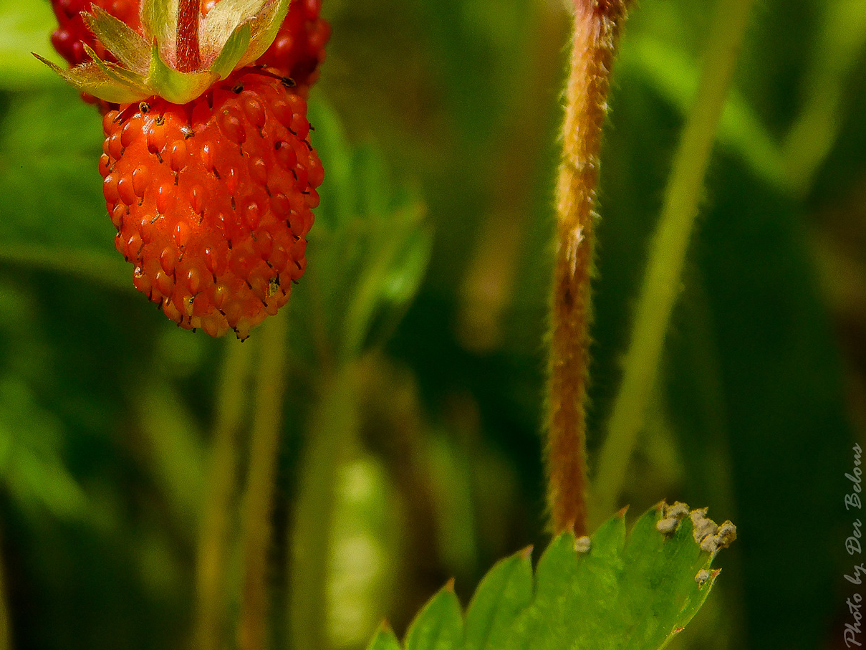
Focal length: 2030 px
Depth estimate for the berry stalk at x=710, y=105, please.
~112 millimetres
what depth is the spot at pixel x=153, y=223 at
~94 millimetres
Distance, the berry stalk at x=710, y=105 to the green calyx at x=154, y=51?
~36 millimetres
How long would a straight line from the strawberry stem at x=575, y=262 to the spot at pixel x=154, y=46 be?
~24 millimetres
What depth would a depth sensor at the camera report for the strawberry stem at x=575, y=262?
~102 millimetres
In the actual world, the spot at pixel x=153, y=223 is how far from the spot at pixel x=143, y=51?
~8 millimetres
Could you estimate how far the green calyx at x=154, y=51 is from the camera?
~93 millimetres
From the camera's point of view, is the spot at pixel x=154, y=46 more than 200 millimetres away?
No
